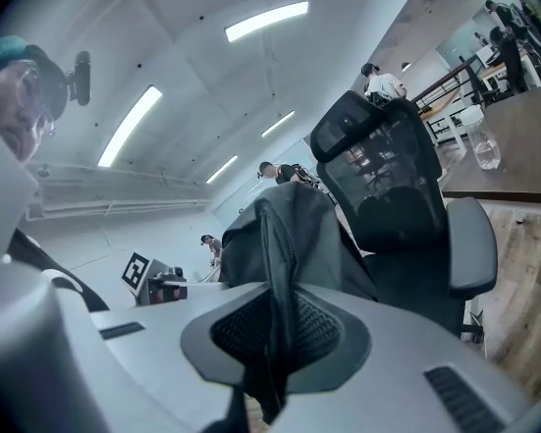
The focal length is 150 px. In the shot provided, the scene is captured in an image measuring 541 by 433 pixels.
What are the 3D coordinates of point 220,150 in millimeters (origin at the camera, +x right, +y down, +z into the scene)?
(-1690, -2170, 4603)

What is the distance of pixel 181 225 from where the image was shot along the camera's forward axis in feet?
13.118

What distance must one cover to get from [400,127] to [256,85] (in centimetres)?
422.2

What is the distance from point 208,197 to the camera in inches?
218.39

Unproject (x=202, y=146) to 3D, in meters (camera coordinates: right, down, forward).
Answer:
(-2.063, -2.072, 4.050)

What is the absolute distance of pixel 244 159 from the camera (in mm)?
4992

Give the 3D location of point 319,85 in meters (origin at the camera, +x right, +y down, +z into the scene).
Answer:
(1.329, -3.745, 3.248)

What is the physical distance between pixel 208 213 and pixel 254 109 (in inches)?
159.23

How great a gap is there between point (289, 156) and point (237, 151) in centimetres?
179.6

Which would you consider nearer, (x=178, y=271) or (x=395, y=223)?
(x=178, y=271)

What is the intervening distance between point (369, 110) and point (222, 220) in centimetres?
574.4

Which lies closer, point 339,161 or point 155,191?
point 339,161

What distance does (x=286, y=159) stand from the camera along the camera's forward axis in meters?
4.940

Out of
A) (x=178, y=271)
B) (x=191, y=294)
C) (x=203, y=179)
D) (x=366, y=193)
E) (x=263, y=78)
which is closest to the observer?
(x=191, y=294)

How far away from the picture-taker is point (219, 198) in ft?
18.197

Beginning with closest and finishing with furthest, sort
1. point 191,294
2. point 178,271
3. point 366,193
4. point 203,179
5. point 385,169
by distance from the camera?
point 191,294, point 178,271, point 385,169, point 366,193, point 203,179

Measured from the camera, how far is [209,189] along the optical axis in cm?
539.1

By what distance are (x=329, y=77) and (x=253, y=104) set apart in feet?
7.347

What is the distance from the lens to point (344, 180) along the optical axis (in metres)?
0.634

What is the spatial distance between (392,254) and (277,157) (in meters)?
5.034

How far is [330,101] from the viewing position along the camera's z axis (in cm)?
345.5

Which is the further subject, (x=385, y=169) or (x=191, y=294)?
(x=385, y=169)

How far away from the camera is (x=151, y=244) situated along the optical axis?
2.792m
